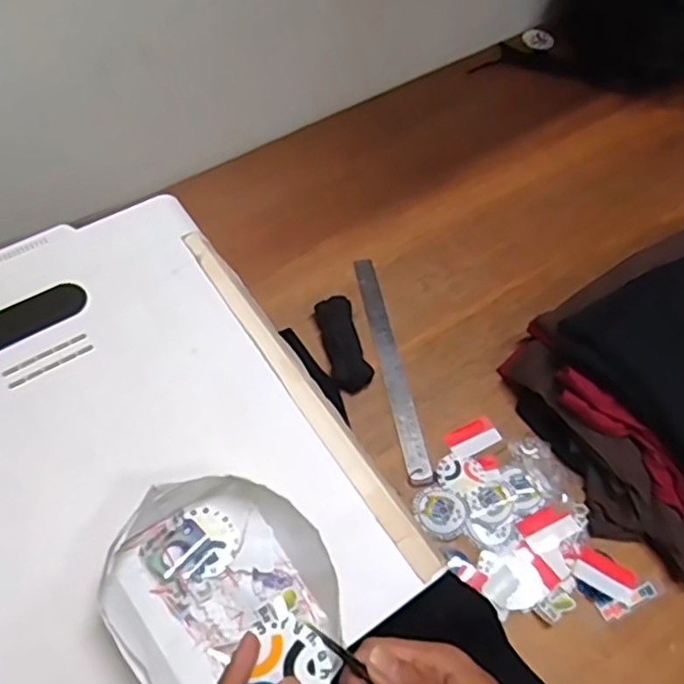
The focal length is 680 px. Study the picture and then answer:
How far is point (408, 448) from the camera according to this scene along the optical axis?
2.683 ft

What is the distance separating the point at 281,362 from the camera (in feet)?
2.193

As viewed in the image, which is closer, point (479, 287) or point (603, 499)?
point (603, 499)

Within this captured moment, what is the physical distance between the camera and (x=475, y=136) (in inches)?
41.71

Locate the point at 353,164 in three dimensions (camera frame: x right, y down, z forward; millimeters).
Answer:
(18, -275, 1049)

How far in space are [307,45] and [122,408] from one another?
2.744 feet

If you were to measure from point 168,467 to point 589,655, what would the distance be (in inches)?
18.88

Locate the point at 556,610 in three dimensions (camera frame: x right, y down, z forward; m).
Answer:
(0.230, 0.287, 0.728)

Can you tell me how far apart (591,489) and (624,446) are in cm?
6.2

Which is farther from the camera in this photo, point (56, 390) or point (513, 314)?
point (513, 314)

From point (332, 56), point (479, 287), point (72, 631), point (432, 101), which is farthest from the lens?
point (332, 56)

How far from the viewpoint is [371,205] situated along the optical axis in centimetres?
102.9

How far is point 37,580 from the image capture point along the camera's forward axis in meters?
0.558

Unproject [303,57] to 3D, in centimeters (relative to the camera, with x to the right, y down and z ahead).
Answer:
(-6.8, -51.2, 122.2)

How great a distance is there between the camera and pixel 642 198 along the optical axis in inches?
41.25

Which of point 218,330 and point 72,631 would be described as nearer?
point 72,631

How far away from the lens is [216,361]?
651 millimetres

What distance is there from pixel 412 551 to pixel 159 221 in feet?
1.423

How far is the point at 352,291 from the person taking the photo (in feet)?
3.027

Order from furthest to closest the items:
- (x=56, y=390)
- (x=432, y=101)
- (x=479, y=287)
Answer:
(x=432, y=101), (x=479, y=287), (x=56, y=390)

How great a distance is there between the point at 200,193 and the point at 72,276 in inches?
12.99

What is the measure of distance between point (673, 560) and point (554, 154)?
1.998 feet

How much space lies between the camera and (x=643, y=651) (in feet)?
2.358
